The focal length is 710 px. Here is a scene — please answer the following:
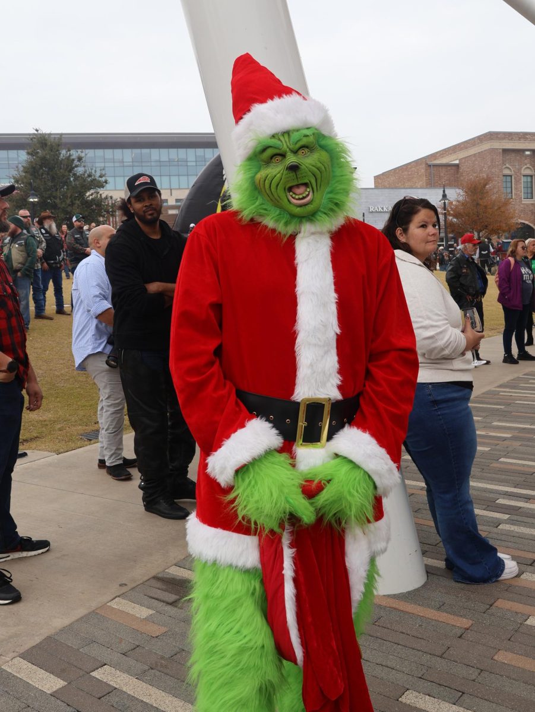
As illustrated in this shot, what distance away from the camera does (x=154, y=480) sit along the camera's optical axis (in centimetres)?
488

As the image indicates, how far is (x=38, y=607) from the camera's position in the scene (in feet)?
11.8

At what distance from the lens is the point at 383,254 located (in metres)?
2.38

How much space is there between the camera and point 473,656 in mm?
3051

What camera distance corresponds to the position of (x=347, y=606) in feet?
7.04

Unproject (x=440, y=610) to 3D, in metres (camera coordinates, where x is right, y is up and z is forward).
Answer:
(0.85, -1.25, 3.48)

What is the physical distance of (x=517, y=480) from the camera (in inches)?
215

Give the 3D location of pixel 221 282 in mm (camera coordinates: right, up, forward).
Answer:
(-140, 224, 2164)

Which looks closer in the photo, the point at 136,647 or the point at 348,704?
the point at 348,704

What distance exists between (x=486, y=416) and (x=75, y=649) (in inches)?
221

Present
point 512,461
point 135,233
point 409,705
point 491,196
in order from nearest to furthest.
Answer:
1. point 409,705
2. point 135,233
3. point 512,461
4. point 491,196

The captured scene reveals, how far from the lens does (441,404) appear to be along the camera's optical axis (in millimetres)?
3527

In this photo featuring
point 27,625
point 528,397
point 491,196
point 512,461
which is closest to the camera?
point 27,625

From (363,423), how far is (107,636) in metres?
1.85

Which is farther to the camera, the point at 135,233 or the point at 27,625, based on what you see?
the point at 135,233

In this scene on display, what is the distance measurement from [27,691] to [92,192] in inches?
1931

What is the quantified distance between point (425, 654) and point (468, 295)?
7774 mm

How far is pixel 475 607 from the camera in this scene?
137 inches

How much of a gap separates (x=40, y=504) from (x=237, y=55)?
3330mm

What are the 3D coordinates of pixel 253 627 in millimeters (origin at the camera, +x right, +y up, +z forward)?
(-40, -790, 2062)

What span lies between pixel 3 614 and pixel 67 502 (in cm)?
160

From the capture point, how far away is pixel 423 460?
364 cm

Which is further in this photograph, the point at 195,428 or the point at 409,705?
the point at 409,705
